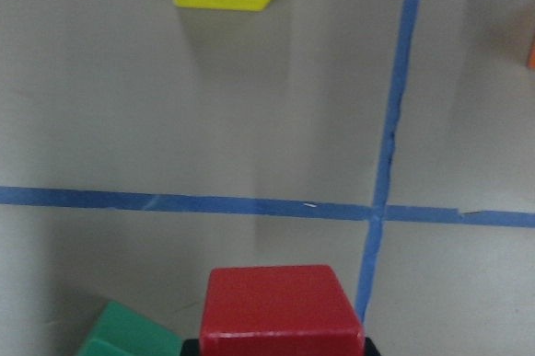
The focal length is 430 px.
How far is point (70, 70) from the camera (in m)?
0.227
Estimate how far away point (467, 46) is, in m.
0.257
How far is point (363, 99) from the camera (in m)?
0.253
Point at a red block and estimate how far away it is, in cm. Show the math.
Position in the image: (282, 336)
Opposite edges: (201, 346), (363, 346)
Apparent size = 363 - 201 = 162 px
True size ≈ 4.9 cm
Distance = focal length · true size / apparent size = 430 · 4.9 / 162 = 13.0 cm
